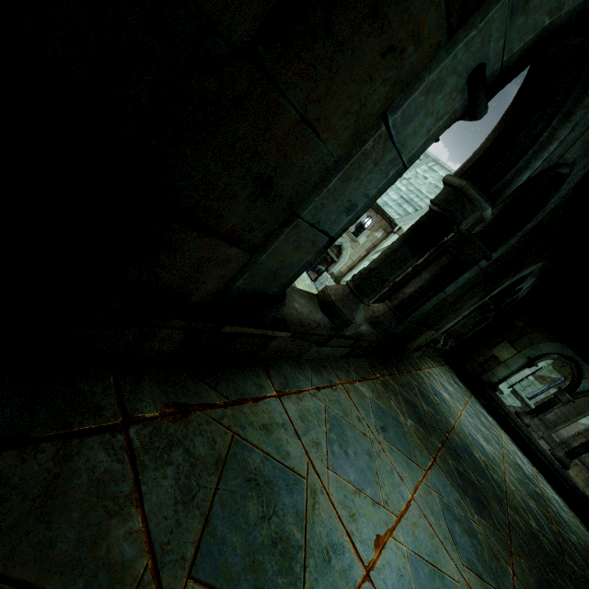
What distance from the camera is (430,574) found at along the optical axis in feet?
5.18

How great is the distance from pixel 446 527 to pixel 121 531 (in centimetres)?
219

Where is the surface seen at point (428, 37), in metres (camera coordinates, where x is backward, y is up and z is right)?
(-0.75, 0.66, 0.34)

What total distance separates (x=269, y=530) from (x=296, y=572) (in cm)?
17

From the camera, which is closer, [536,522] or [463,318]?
[536,522]

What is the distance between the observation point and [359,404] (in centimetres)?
239

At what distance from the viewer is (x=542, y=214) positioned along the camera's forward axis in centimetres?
244

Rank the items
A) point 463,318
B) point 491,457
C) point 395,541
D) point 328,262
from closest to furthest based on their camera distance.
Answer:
1. point 395,541
2. point 491,457
3. point 463,318
4. point 328,262

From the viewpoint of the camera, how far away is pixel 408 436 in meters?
2.64

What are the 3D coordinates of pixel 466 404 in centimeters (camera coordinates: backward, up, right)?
(-578, -216, 337)

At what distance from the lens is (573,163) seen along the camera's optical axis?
74.9 inches

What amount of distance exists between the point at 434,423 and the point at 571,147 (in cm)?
296

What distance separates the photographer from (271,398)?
1.64 m

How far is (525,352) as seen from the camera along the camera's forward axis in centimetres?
708

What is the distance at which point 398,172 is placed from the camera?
109 cm

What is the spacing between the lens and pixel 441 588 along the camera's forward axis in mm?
1565

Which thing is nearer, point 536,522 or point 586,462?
point 536,522

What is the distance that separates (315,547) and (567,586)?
11.9 feet

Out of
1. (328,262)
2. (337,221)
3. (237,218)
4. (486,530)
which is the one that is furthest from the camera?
(328,262)

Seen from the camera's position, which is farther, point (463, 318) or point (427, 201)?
point (427, 201)

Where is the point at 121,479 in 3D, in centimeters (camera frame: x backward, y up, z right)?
(-88, -56, -52)

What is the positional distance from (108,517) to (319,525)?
2.89ft

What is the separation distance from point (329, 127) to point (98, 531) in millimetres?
1239
